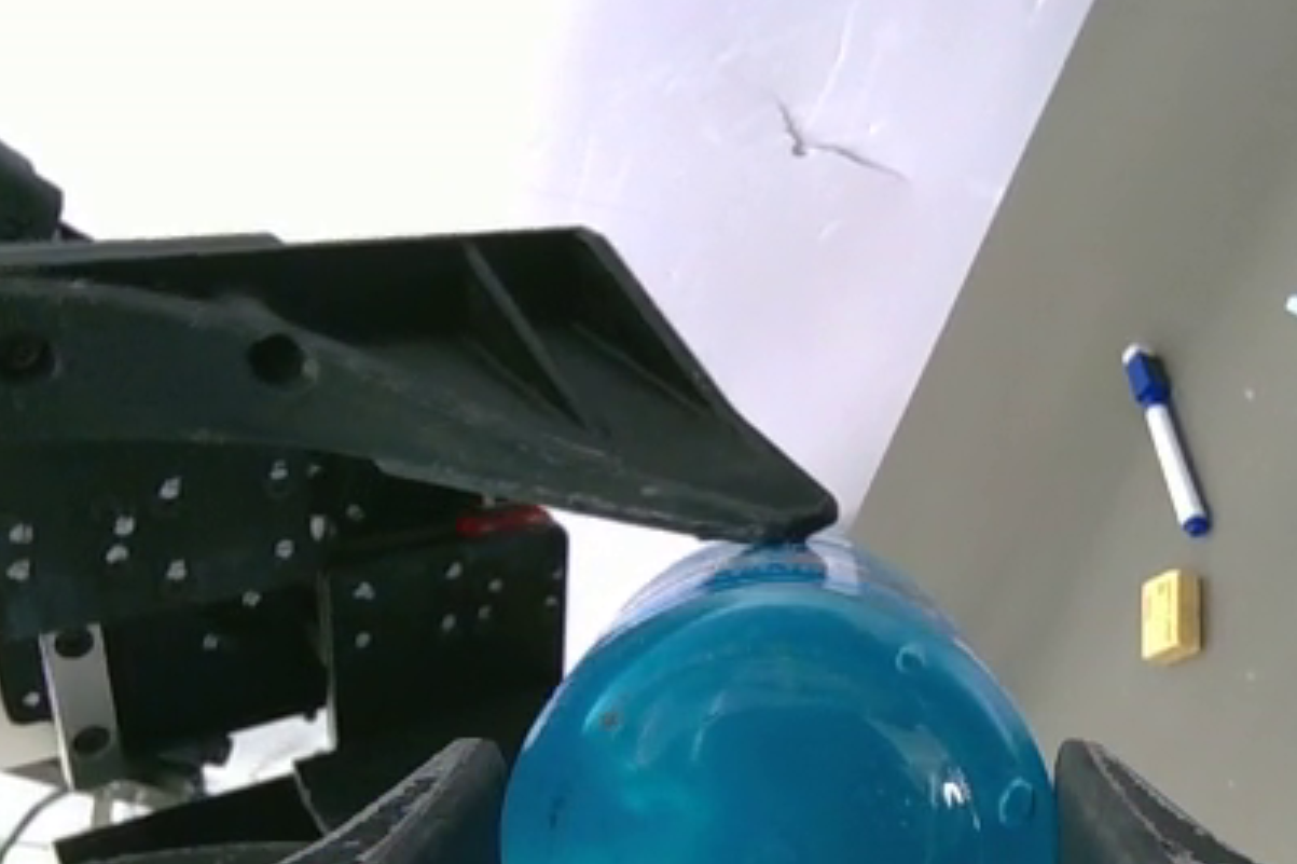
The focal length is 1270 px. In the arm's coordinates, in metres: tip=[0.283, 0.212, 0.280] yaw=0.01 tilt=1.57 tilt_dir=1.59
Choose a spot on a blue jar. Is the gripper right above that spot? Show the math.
Blue jar: pixel (777, 810)
Spot straight below the gripper: (786, 765)
Error right in the image ≈ 0.003 m
Error up in the image ≈ -0.008 m
Image right, in the arm's axes = (cos(yaw), sin(yaw)) = (cos(0.01), sin(0.01)) = (1.000, 0.010)
Image up, in the arm's axes = (-sin(yaw), cos(yaw)) = (-0.010, 1.000)
Move = error right * image right + error up * image up = 0.003 * (1.000, 0.010) + (-0.008) * (-0.010, 1.000) = (0.003, -0.008) m
New position = tip + move = (0.283, 0.212) + (0.003, -0.008) = (0.286, 0.204) m
Length of the move = sqrt(0.003^2 + (-0.008)^2) = 0.009 m
Lined up (within 0.02 m)? 0.009 < 0.02, so yes
